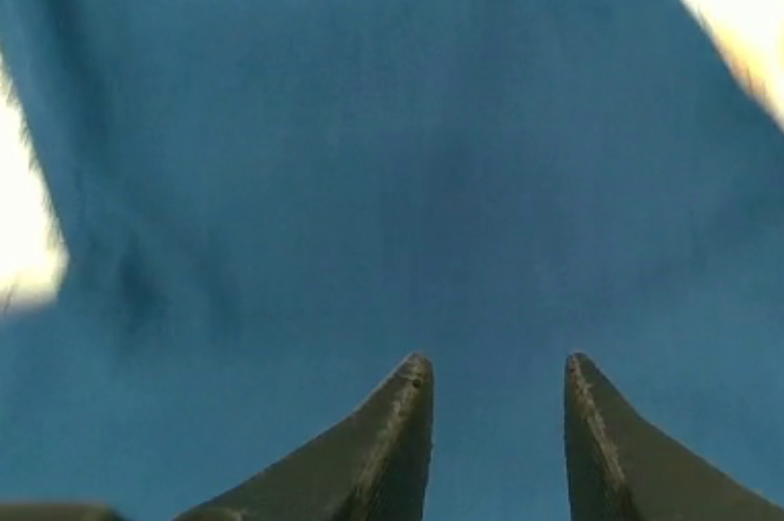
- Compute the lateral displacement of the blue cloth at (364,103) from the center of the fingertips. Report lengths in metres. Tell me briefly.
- Approximately 0.036 m left.
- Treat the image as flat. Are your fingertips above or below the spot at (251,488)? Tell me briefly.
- The fingertips appear above the spot at (251,488) in the image.
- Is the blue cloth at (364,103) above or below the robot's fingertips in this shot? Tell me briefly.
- The blue cloth at (364,103) appears above the robot's fingertips in the shot.
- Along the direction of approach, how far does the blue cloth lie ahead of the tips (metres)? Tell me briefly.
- 0.090 m more.
